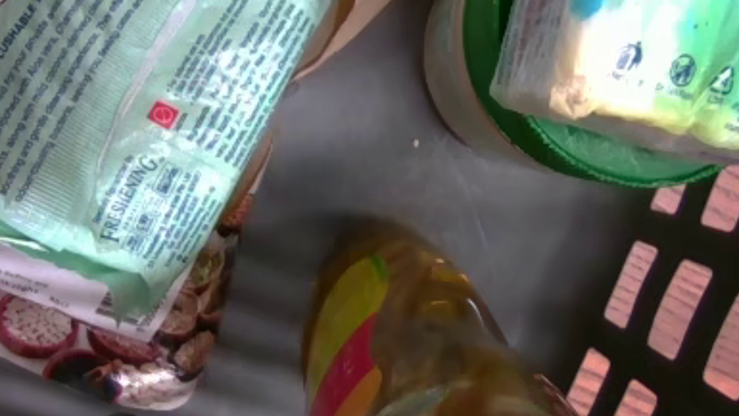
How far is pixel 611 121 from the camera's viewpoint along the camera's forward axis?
0.308ft

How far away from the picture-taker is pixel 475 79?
133 mm

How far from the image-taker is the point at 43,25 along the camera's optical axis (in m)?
0.126

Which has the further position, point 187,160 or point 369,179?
point 369,179

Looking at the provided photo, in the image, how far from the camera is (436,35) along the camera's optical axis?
0.539ft

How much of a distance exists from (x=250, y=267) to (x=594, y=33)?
14.0 centimetres

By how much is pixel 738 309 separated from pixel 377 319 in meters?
0.089

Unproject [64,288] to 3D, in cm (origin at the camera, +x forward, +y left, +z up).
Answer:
(16.3, 7.9, -2.1)

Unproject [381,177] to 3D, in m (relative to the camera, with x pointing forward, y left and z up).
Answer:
(0.200, -0.004, 0.010)

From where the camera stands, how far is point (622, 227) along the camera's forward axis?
19.6cm

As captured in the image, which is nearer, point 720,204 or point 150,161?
point 150,161

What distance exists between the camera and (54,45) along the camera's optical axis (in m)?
0.128

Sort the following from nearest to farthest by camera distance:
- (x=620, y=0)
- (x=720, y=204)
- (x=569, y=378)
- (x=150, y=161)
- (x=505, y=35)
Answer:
(x=620, y=0), (x=505, y=35), (x=150, y=161), (x=720, y=204), (x=569, y=378)

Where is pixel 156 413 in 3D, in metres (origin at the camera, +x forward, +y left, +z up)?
(0.205, 0.070, -0.067)

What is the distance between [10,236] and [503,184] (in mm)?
139

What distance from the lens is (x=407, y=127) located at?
0.649 feet

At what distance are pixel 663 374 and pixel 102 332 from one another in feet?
0.514

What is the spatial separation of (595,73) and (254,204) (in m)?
0.131

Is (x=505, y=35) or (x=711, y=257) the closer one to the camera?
(x=505, y=35)

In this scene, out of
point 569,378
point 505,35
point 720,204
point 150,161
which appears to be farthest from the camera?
point 569,378

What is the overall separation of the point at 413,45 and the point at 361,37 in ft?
0.053

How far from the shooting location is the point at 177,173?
0.472ft

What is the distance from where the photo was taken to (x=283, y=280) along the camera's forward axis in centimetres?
20.2
